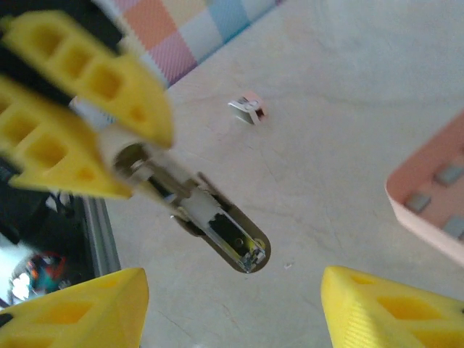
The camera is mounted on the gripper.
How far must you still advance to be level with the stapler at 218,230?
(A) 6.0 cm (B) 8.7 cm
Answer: (A) 6.0 cm
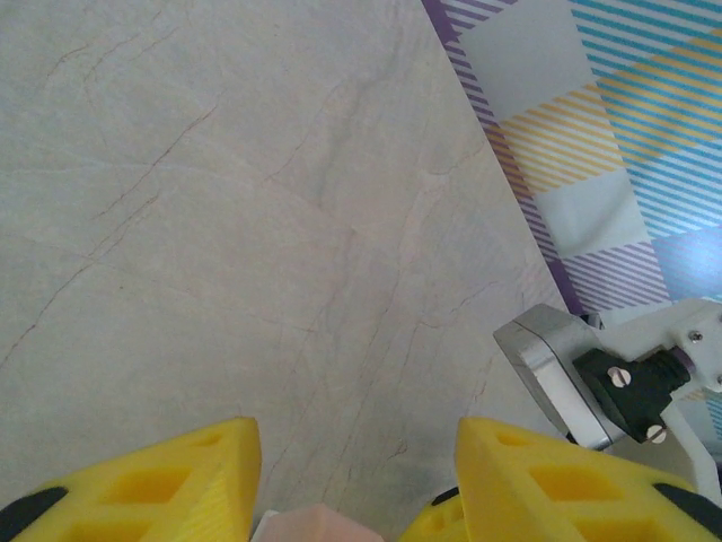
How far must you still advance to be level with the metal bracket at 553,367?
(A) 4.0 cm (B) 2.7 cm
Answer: (A) 4.0 cm
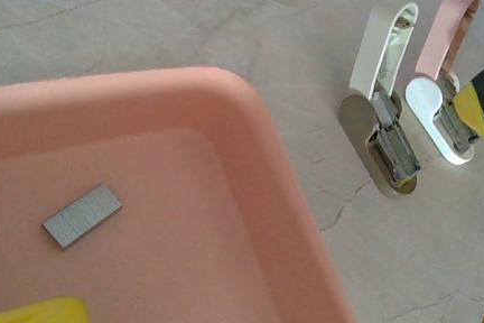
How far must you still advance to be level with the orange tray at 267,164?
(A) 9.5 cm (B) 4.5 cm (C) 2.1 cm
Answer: (A) 9.5 cm
